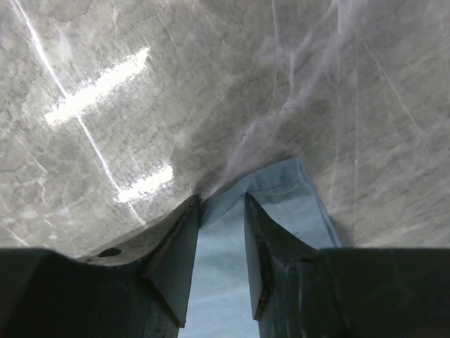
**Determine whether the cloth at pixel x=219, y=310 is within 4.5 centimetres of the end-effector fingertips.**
No.

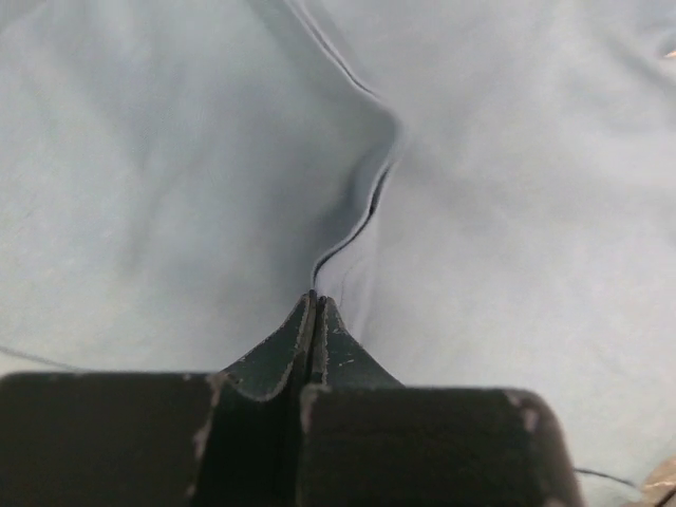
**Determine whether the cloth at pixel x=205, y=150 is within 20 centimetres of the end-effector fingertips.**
Yes.

